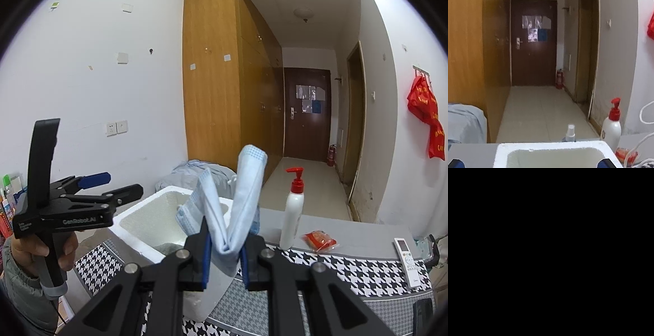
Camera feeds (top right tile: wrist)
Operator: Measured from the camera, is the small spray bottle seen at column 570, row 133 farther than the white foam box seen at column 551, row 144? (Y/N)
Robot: Y
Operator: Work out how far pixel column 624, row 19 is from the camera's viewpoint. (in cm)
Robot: roughly 146.8cm
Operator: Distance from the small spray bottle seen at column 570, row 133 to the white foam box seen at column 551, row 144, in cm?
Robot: roughly 14.4cm
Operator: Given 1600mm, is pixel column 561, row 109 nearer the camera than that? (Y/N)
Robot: N
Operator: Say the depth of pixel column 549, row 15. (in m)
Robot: roughly 3.679m
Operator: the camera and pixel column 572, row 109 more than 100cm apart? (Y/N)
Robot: Y
